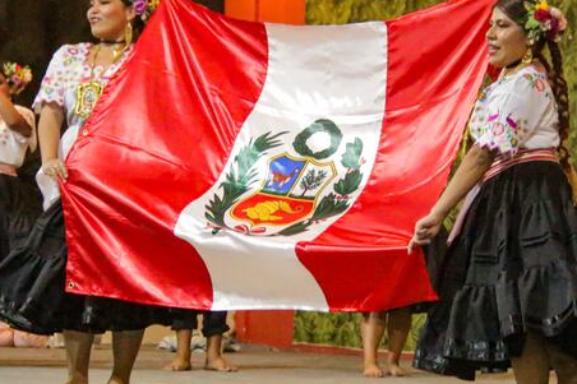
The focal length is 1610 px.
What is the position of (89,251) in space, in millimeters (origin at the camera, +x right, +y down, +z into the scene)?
(-666, 201, 5396)

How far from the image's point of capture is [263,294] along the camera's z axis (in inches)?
206

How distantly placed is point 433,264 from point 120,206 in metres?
2.97

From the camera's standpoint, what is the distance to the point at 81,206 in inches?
215

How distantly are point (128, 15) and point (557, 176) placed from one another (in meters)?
1.91

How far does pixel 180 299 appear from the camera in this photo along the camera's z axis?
5303 mm

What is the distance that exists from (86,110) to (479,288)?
1803 millimetres

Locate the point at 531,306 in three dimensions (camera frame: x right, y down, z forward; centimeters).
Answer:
(66, 31, 434)

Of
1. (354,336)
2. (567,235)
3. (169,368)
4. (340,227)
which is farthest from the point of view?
(354,336)

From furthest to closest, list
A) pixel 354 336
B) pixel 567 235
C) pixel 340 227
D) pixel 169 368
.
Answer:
pixel 354 336 > pixel 169 368 > pixel 340 227 > pixel 567 235

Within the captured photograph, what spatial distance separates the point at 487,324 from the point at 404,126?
133 centimetres

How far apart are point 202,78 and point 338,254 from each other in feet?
3.73

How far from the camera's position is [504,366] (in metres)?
4.48

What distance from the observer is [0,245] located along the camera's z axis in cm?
814

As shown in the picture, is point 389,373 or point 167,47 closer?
point 167,47

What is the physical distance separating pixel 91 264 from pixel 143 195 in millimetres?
314

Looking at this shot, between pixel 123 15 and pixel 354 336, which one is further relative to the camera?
pixel 354 336

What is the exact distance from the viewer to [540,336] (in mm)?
4447

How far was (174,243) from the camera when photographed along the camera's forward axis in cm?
538

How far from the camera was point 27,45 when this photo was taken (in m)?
11.3

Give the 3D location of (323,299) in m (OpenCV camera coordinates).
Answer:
(0.11, 0.34, 5.11)

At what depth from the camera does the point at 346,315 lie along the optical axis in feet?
36.4

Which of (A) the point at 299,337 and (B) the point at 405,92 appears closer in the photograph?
(B) the point at 405,92
